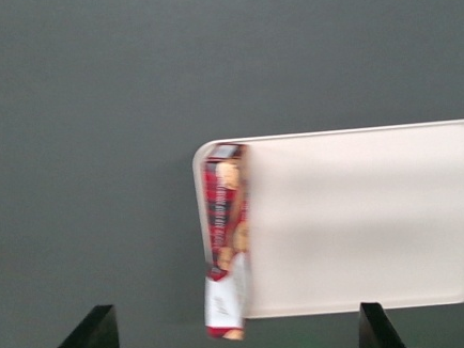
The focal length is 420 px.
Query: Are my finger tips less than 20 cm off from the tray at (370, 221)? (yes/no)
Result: No
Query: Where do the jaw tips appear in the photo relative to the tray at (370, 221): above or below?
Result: Below
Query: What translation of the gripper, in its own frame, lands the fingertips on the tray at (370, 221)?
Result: 14.7 cm to the right, 6.9 cm down and 35.7 cm forward
